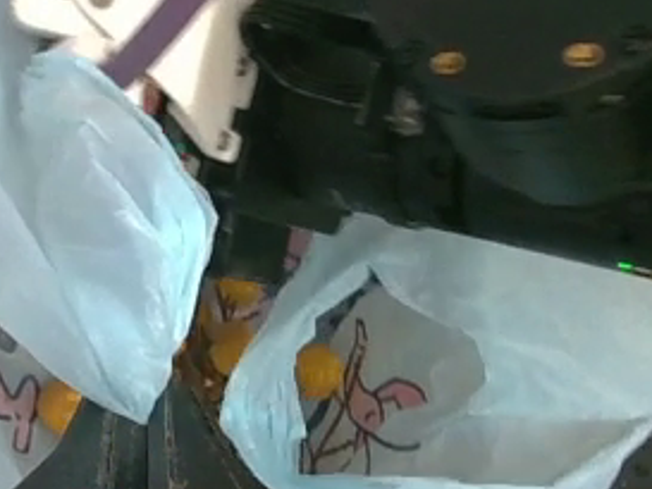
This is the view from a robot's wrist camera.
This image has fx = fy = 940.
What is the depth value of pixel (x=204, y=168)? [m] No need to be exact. 0.25 metres.
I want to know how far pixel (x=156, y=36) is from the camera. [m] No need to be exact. 0.18 metres.
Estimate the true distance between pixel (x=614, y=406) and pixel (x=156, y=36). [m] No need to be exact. 0.21 metres.
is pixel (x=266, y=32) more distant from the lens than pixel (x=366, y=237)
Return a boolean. False
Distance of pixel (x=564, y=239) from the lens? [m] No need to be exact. 0.23 metres.
